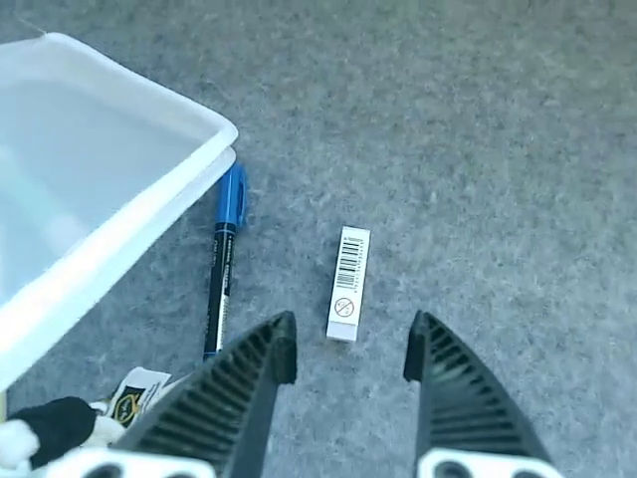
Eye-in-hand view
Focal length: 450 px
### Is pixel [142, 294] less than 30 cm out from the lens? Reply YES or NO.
YES.

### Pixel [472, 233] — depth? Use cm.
26.3 cm.

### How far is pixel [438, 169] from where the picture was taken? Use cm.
27.5 cm.

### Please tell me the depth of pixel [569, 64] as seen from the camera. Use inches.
11.7 in.

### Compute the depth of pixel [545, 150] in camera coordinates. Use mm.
279 mm.

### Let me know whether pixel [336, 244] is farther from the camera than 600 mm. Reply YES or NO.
NO.

